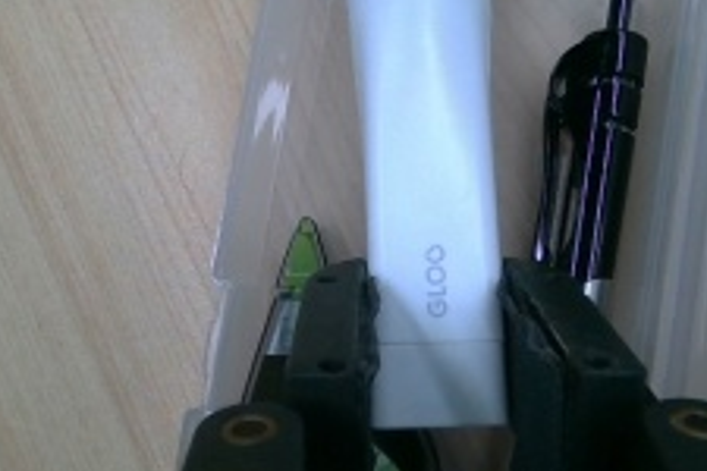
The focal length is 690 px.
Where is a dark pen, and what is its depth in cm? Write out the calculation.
Pixel: (589, 158)
Opposite edges: (545, 130), (632, 143)
Span in pixels = sqrt((632 - 545)**2 + (143 - 130)**2) = 88 px
Actual span ~ 1.5 cm
Distance = focal length * actual span / span in pixels = 690 * 1.5 / 88 = 11.8 cm
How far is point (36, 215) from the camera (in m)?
0.139
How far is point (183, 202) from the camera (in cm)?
13.6
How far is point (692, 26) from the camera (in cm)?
12.7
